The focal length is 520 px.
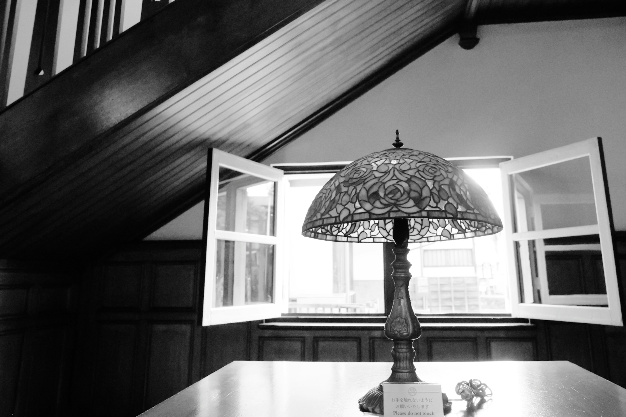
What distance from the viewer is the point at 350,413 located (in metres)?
1.41

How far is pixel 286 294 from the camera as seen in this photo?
13.0ft

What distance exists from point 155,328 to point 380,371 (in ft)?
8.03

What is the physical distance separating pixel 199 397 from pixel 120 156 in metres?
1.43

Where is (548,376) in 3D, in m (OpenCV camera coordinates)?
(0.80, 0.56, 1.78)

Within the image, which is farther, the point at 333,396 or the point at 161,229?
the point at 161,229

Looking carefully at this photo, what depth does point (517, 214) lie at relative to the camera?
3.62 meters

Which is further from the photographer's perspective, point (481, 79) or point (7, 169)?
point (481, 79)

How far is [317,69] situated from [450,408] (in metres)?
2.17

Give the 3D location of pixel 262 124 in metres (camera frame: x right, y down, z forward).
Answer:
(-0.33, -0.57, 3.46)

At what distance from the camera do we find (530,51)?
12.5 feet

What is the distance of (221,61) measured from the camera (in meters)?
2.14

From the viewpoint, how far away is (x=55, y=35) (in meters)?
2.31

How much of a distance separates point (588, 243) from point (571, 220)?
0.18 metres

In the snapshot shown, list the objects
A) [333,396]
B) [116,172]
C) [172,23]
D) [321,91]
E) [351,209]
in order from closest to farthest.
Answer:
[351,209], [333,396], [172,23], [116,172], [321,91]

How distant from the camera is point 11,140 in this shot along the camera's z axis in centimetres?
227

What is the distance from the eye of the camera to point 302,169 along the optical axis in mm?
4024

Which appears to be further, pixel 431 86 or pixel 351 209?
pixel 431 86

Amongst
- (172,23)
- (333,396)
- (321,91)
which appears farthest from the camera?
(321,91)

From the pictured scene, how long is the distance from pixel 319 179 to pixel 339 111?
643mm

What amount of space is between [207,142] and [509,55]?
2.41 meters

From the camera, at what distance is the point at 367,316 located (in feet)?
12.7

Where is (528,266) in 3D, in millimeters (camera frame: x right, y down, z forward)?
(1497, 392, 3558)
